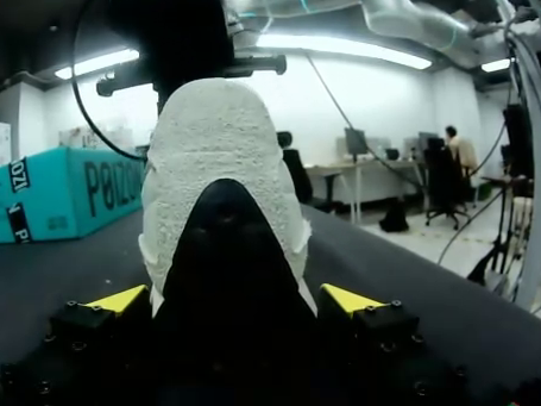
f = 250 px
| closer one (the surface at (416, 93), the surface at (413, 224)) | the surface at (413, 224) |
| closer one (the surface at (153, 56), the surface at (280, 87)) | the surface at (153, 56) |
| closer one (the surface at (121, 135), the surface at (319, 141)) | the surface at (121, 135) |
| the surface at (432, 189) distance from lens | 9.9 ft |
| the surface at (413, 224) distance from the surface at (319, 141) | 5.6 ft |
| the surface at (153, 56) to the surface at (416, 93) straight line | 16.3 ft |
